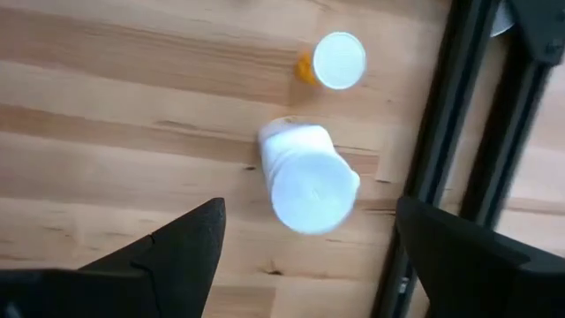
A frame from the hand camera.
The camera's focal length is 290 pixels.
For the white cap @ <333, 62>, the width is 27 millimetres.
